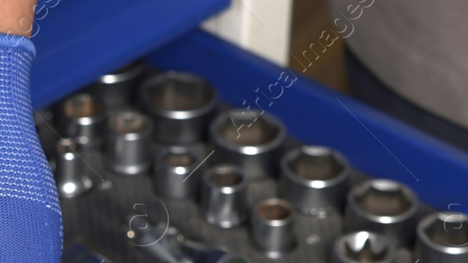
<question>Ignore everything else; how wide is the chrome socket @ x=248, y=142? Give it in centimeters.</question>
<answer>2.8</answer>
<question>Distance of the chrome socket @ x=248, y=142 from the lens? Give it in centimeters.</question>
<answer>95.1</answer>
